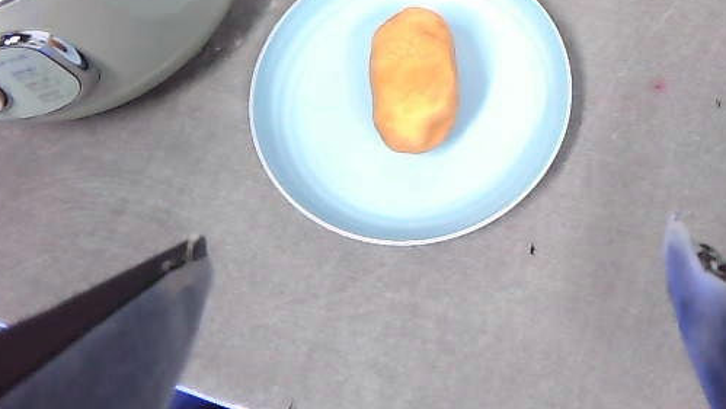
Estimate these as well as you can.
The lateral shift required before the jaws line up with the plate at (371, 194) is 4.3 cm to the left.
The forward offset of the orange-brown potato from the gripper's fingertips along the gripper's pointing direction is 24.0 cm.
Centering the tool tip on the orange-brown potato calls for a sideways translation of 1.6 cm to the left.
The forward offset of the plate from the gripper's fingertips along the gripper's pointing direction is 24.3 cm.
